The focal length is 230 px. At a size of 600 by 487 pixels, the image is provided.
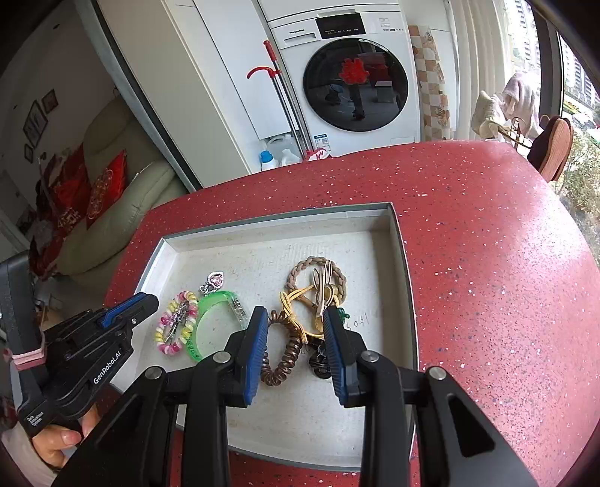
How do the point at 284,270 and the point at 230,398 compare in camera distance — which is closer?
the point at 230,398

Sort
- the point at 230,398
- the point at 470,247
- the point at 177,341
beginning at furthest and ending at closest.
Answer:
1. the point at 177,341
2. the point at 470,247
3. the point at 230,398

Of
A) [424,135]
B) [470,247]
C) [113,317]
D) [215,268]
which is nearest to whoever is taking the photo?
[113,317]

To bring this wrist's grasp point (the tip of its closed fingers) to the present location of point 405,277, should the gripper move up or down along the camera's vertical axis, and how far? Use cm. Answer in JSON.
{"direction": "up", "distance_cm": 2.1}

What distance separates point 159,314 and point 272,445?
0.20 meters

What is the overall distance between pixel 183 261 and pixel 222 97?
81.0cm

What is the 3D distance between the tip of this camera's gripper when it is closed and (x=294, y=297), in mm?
62

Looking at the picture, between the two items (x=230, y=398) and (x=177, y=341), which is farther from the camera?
(x=177, y=341)

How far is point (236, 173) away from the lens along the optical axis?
95.5 cm

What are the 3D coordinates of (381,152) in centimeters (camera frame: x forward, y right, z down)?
(30.6, 13.3, -15.6)

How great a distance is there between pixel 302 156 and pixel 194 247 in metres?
0.87

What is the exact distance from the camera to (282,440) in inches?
5.19

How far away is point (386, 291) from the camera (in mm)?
180

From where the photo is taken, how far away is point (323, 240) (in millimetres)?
236

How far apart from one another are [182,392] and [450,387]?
9.3 cm

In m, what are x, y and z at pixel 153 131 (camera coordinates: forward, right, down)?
(0.766, -0.614, -0.546)

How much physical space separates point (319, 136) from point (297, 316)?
3.581ft

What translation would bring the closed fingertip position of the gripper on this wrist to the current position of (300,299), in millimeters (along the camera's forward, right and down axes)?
(65, 5, 1)

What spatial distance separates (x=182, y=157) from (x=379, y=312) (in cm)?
104.4

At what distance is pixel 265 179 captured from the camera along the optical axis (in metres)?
0.35

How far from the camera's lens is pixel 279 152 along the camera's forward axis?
1120mm

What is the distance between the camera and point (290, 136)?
1.11 meters

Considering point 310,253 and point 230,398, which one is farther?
point 310,253

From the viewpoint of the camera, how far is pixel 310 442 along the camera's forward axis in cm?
12.6

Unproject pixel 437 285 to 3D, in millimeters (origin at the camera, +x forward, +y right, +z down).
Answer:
(170, 124, 25)

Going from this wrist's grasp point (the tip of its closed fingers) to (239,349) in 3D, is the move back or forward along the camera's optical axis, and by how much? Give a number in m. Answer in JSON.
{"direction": "back", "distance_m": 0.043}

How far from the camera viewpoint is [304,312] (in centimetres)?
19.1
